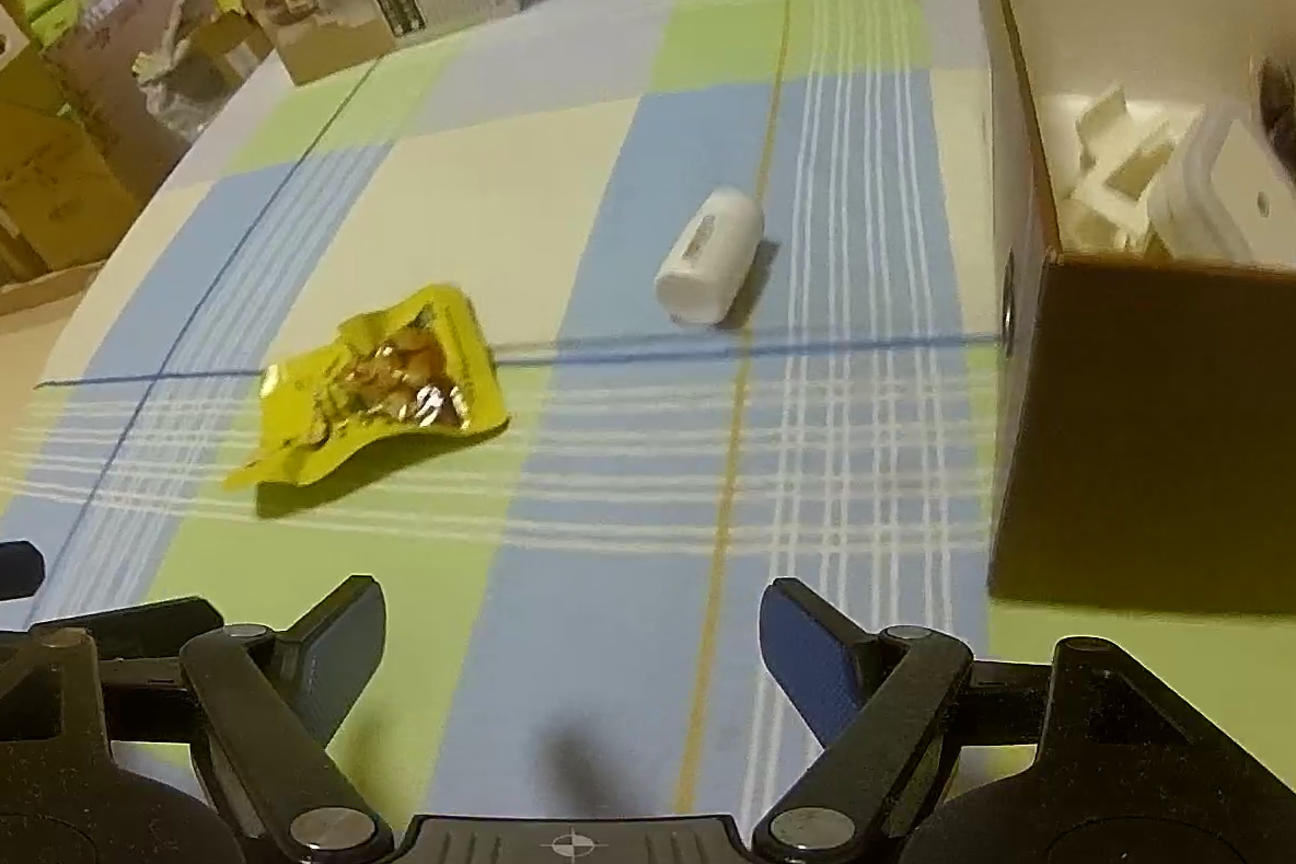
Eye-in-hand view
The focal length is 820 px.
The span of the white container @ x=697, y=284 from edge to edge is 2.7 cm.
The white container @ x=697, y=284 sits 27.2 cm from the camera.
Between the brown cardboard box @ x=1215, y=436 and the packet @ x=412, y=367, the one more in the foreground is the brown cardboard box.
